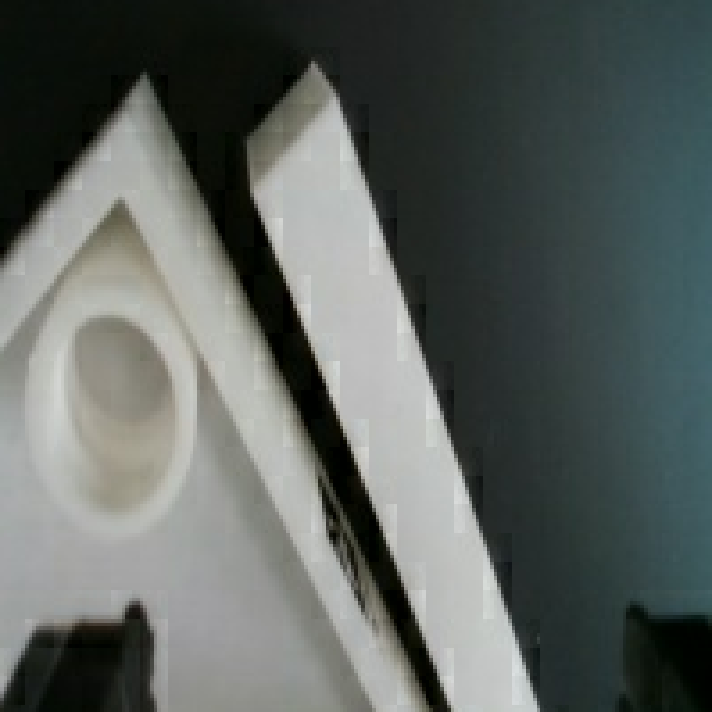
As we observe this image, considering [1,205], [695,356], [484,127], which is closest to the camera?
[1,205]

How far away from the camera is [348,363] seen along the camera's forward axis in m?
0.13

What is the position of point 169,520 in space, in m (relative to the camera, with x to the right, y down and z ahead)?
(-0.051, 0.025, 0.154)

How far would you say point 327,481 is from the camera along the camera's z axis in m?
0.16

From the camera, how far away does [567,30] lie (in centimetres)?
15.1

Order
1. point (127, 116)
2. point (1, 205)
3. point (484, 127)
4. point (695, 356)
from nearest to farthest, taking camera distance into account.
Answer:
point (127, 116) → point (1, 205) → point (484, 127) → point (695, 356)

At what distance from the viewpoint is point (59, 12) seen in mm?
124

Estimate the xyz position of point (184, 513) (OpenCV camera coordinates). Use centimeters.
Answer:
(-4.7, 2.4, 15.4)

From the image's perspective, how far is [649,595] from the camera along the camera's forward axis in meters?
0.20

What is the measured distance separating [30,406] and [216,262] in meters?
0.04

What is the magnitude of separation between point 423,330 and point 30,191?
0.10 meters

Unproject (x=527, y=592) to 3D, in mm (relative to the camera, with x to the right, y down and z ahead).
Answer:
(57, 44, 190)

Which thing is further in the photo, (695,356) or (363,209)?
(695,356)

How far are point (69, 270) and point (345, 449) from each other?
0.08m

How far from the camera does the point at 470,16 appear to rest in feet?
0.47

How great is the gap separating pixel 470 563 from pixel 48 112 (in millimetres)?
118

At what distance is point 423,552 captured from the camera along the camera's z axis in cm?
14.3

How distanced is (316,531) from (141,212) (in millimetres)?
57

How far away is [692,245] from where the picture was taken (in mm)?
175

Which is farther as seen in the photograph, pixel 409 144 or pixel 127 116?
pixel 409 144

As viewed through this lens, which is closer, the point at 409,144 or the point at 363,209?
the point at 363,209

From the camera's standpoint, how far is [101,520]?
0.12m
